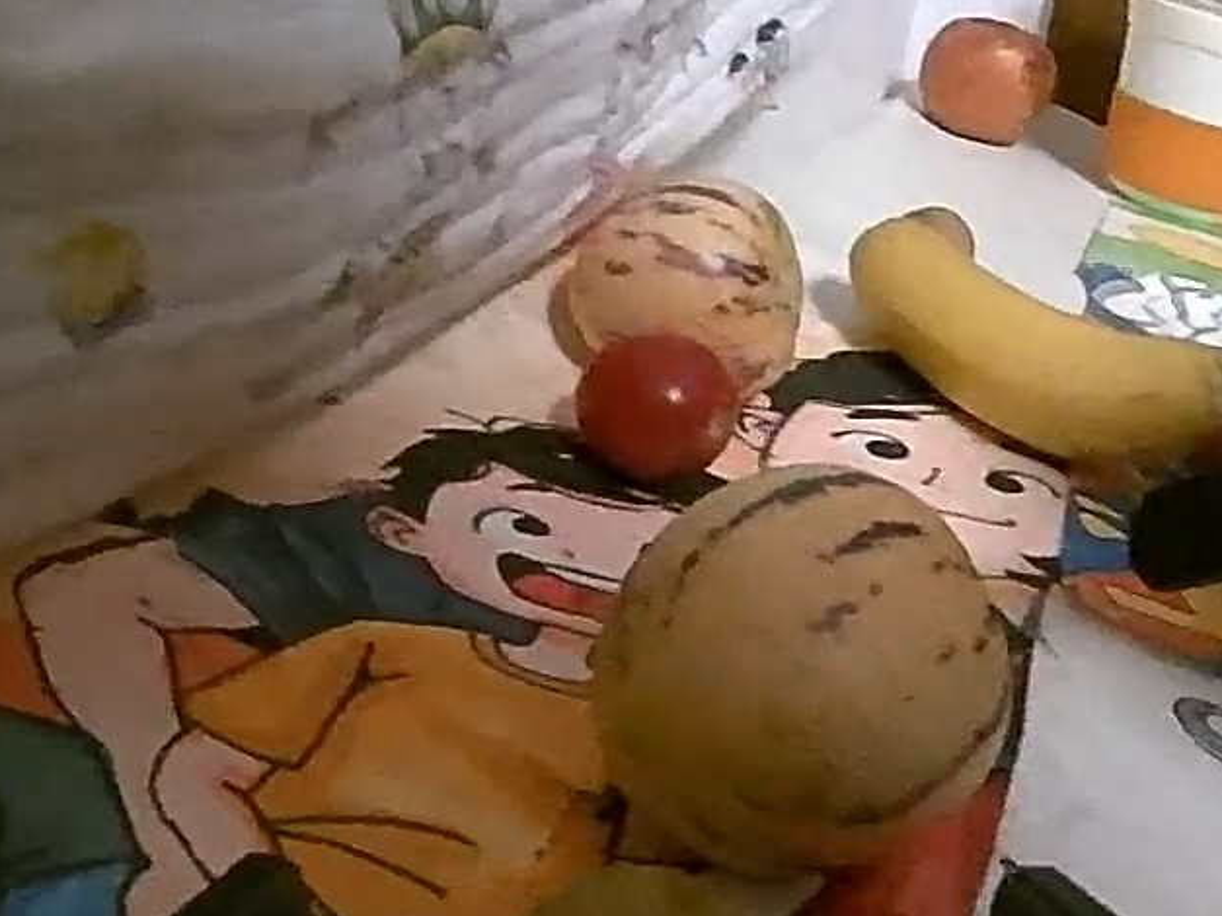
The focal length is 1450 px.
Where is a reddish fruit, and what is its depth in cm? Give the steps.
Pixel: (659, 398)
Edge pixels: (577, 409), (737, 409)
Size in the image = 737 - 577 = 160 px
Real size ≈ 3.1 cm
Depth = focal length * real size / size in the image = 1450 * 3.1 / 160 = 28.1 cm
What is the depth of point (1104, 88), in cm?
67.6
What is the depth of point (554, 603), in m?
0.240
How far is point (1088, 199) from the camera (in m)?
0.589
